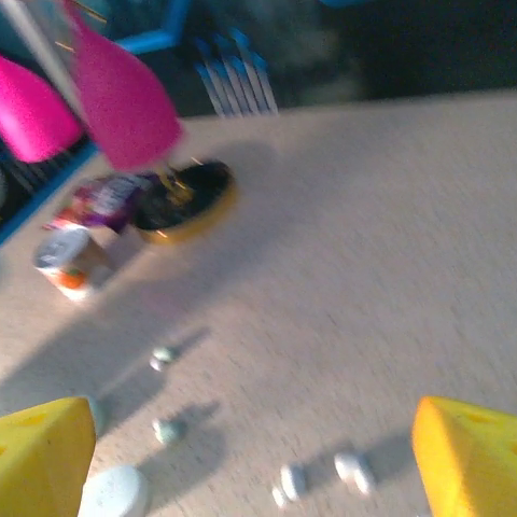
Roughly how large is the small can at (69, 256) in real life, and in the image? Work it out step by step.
Physical size ≈ 9.4 cm
Edge pixels: (49, 236), (99, 286)
Apparent size = √((99 - 49)² + (286 - 236)²) = 71 px
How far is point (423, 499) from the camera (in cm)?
26.2
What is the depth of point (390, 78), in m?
0.563
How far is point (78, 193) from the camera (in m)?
0.658
